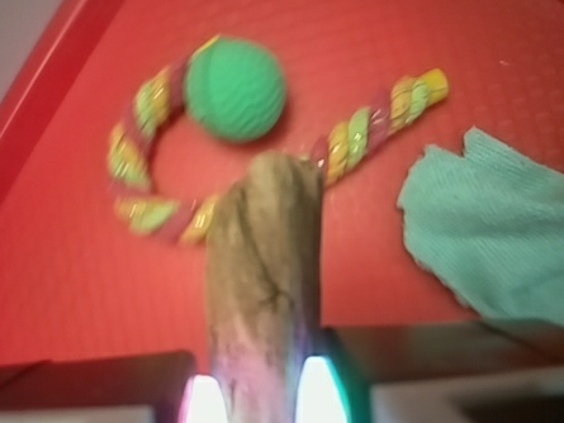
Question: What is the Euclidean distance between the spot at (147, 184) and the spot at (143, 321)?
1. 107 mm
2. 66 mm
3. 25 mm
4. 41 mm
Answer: 2.

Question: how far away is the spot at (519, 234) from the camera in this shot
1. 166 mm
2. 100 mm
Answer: 1.

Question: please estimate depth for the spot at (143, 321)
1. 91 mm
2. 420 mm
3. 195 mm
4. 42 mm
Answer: 3.

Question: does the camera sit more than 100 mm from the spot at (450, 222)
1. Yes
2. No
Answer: 1.

